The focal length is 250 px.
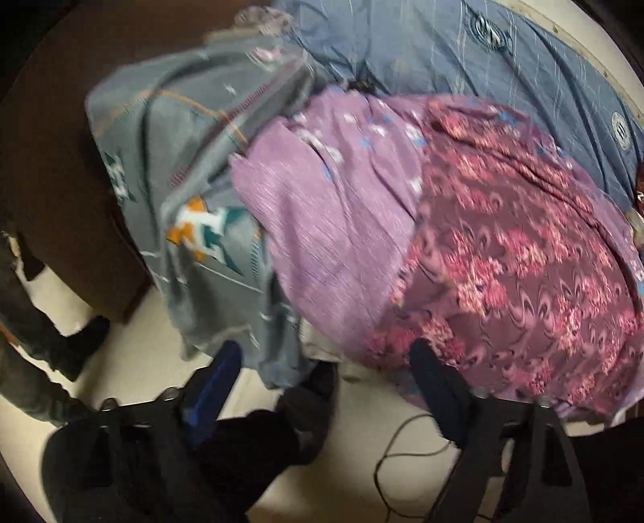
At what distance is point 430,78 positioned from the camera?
13.78 inches

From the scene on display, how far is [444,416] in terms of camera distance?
6.9 centimetres

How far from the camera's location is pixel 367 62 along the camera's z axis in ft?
1.175

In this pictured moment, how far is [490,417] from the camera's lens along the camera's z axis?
0.054 metres

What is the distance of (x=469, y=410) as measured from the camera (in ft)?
0.202

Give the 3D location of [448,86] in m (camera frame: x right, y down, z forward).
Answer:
(0.247, -0.378, 0.349)

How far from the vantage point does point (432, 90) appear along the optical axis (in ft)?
1.192

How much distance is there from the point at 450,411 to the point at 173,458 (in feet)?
0.268

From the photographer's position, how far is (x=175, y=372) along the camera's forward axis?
578mm

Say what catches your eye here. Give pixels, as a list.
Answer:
- brown headboard (60, 181)
- cable (414, 454)
- purple flowered bedcover (342, 201)
- hanging grey sheet (181, 141)

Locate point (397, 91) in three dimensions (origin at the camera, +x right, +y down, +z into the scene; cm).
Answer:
(14.4, -36.3, 38.1)

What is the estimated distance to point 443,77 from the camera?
341 mm
